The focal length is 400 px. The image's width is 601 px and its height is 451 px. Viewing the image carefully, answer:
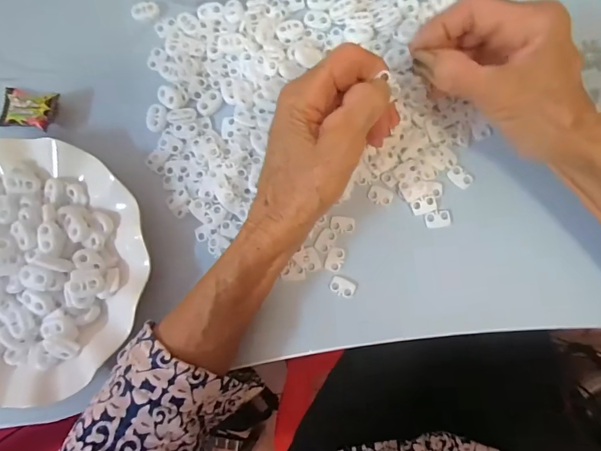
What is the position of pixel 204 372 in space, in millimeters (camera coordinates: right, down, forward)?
(-59, 91, 252)

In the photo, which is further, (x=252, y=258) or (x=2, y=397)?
(x=2, y=397)

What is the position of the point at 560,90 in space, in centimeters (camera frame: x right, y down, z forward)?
(14.5, -7.5, 21.2)

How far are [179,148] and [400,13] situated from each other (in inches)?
7.94

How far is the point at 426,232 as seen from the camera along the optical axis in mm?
291

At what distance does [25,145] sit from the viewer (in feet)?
1.005

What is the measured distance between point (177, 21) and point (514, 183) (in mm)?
291

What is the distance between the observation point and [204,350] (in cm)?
25.1

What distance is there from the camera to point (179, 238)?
30.4 cm

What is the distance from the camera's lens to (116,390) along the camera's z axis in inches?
9.88

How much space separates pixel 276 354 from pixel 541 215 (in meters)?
0.213

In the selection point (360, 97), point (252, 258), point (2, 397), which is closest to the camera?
point (360, 97)

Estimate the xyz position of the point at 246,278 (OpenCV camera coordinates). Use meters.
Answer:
(-0.032, 0.032, 0.246)

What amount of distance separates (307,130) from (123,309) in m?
0.181

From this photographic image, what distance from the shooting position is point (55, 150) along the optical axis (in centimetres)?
30.7

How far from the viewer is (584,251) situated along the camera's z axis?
0.271 metres

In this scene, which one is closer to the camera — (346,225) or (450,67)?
(450,67)

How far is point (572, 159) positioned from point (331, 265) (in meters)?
0.168

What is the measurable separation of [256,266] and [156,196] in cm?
11.6

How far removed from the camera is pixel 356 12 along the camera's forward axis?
0.310 meters

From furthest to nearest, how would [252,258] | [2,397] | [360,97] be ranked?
[2,397], [252,258], [360,97]

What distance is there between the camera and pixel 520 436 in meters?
0.455
